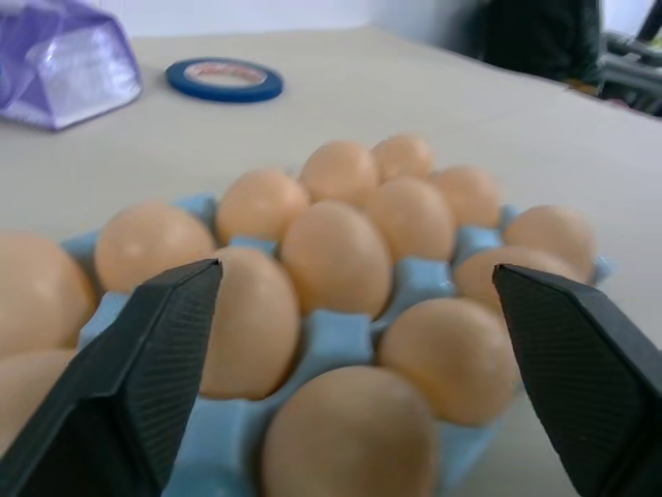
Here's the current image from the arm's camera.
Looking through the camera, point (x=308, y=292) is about 5.7 in away.
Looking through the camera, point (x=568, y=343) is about 2.9 in away.
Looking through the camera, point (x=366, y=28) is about 31.5 in away.
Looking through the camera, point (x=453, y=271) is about 7.0 in away.
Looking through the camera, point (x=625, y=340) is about 2.5 in away.
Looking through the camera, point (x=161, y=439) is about 2.6 in away.
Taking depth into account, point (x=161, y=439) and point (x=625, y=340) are 3.0 in apart.
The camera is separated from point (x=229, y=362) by 4.5 in.
